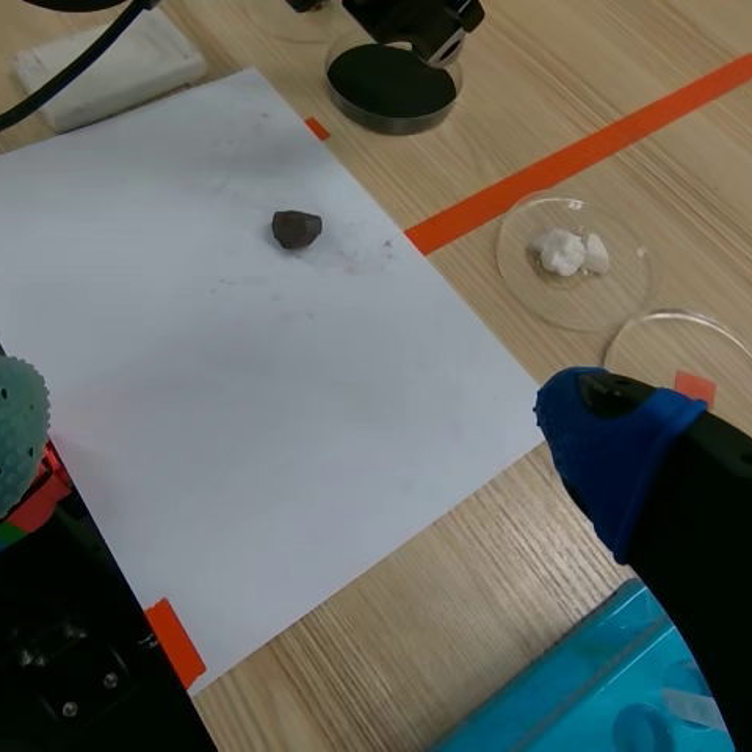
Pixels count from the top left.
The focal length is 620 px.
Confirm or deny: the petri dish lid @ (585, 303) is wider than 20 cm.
no

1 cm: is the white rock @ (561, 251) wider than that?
yes

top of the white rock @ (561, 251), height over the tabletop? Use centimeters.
1.6

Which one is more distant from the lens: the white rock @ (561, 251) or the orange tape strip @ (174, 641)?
white rock

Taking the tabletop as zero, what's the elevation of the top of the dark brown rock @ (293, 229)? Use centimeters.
1.6

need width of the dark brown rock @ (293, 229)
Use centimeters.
2.7

